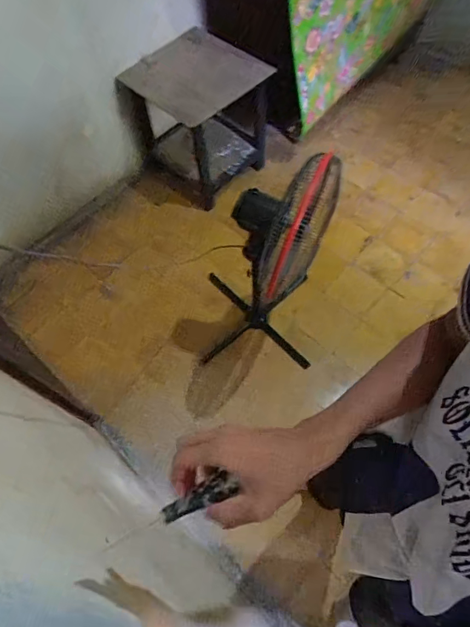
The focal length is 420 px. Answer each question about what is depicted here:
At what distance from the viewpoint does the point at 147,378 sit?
5.508 feet

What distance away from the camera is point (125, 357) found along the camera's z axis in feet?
5.559

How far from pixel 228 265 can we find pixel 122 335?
21.39 inches

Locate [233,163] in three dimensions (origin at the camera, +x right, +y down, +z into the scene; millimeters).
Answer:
(-10, -777, 2159)

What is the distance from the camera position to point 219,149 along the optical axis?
2.057m

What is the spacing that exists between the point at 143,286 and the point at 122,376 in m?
0.407

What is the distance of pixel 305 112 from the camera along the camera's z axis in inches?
82.23

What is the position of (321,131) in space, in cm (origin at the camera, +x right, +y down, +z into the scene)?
(48.3, -101.7, 233.2)

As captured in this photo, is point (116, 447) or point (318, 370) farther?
point (318, 370)

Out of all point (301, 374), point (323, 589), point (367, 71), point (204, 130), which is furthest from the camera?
point (367, 71)

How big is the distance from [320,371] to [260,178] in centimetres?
119.1

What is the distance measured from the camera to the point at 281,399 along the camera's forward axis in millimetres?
1720

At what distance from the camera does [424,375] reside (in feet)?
1.418

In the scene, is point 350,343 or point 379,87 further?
point 379,87

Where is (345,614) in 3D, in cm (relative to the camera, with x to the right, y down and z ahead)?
(33.2, 90.4, 125.0)

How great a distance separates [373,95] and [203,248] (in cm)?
140.2

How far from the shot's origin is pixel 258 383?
172.0 centimetres

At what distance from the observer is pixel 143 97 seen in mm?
1691

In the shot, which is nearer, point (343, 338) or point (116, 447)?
point (116, 447)

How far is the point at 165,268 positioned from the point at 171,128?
2.058 feet

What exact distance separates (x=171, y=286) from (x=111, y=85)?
2.697 ft

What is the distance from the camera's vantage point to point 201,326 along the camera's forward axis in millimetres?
1782

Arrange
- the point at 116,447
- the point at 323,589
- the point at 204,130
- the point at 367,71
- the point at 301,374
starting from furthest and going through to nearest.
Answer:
the point at 367,71 > the point at 204,130 > the point at 301,374 > the point at 116,447 > the point at 323,589
